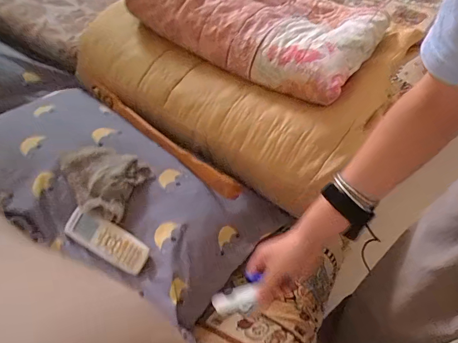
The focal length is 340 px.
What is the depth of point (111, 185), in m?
0.58
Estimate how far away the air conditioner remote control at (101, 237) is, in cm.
55.7
